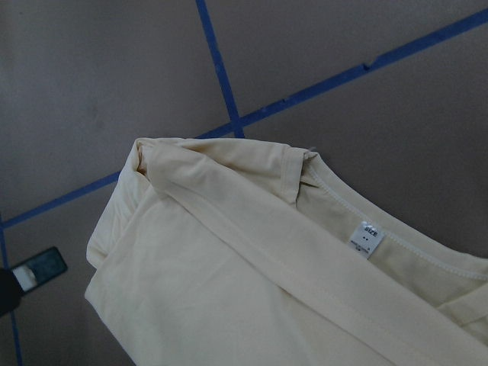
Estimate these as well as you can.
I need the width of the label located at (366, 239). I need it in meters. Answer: 0.021 meters
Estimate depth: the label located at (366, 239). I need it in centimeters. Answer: 28.5 centimeters
